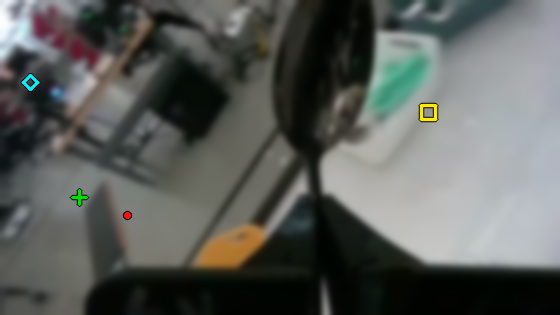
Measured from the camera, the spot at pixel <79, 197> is 353.0 cm away.
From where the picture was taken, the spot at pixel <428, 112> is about 43.4 cm away.
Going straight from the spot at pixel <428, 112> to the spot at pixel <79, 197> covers 419.7 cm.
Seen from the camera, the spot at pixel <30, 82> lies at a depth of 234.6 cm.
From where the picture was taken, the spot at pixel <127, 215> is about 269.0 cm away.
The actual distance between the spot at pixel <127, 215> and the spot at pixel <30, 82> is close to 137.6 cm.
